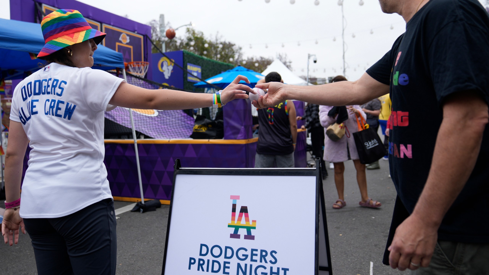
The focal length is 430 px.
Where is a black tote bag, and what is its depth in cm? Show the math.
Position in the image: (368, 144)
Opposite edges: (357, 117), (374, 161)
Apparent size = √((374 - 357)² + (161 - 117)²) = 47 px
Physical size ≈ 51.1 cm
Depth = focal length × physical size / apparent size = 430 × 51.1 / 47 = 467.5 cm
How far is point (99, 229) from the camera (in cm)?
188.5
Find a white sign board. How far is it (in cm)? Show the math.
Position in the image: (244, 222)
Opposite edges: (169, 222), (320, 222)
Apparent size = 320 - 169 = 151 px
Physical size ≈ 71.9 cm
Depth = focal length × physical size / apparent size = 430 × 71.9 / 151 = 204.7 cm
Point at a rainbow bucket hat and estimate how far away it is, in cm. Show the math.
Position in the image: (66, 31)
Opposite edges: (42, 35), (104, 33)
Apparent size = √((104 - 42)² + (35 - 33)²) = 62 px
Physical size ≈ 27.7 cm
Depth = focal length × physical size / apparent size = 430 × 27.7 / 62 = 192.1 cm
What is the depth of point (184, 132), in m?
5.902
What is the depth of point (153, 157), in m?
5.523
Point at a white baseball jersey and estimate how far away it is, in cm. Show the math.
Position in the image: (63, 138)
Opposite edges: (58, 216), (67, 66)
Apparent size = √((67 - 58)² + (216 - 66)²) = 150 px
Physical size ≈ 64.3 cm
Depth = focal length × physical size / apparent size = 430 × 64.3 / 150 = 184.3 cm
